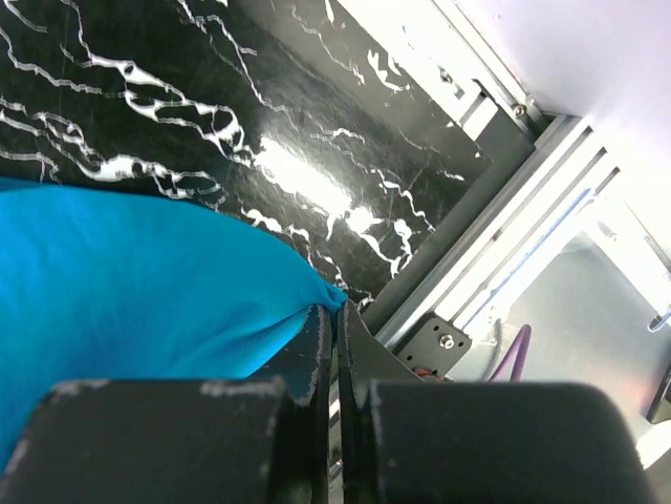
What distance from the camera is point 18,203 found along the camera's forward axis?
24.9 centimetres

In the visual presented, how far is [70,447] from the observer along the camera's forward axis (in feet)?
0.102

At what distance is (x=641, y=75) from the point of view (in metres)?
0.259

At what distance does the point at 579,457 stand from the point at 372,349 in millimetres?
68

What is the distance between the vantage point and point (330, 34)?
0.275 m

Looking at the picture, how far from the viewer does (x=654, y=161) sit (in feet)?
1.112

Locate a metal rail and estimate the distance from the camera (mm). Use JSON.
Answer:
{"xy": [503, 264], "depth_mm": 401}

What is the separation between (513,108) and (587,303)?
0.245m

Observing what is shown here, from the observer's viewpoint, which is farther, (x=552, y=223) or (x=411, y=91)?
(x=552, y=223)

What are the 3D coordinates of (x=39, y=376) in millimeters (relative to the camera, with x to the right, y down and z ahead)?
(-205, 82, 277)

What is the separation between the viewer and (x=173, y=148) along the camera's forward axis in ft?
0.918

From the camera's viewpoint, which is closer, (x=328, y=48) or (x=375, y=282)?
(x=328, y=48)

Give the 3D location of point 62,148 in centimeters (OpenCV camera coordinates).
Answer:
(-17.9, -7.0, 26.3)

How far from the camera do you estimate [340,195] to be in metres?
0.326

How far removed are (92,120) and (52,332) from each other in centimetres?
14.2

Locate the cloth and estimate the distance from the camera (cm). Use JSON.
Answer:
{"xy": [137, 285], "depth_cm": 26.8}

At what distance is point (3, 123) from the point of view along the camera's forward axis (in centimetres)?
24.9

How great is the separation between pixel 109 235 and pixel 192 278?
59mm

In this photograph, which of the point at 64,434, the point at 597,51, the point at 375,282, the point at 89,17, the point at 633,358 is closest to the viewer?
the point at 64,434
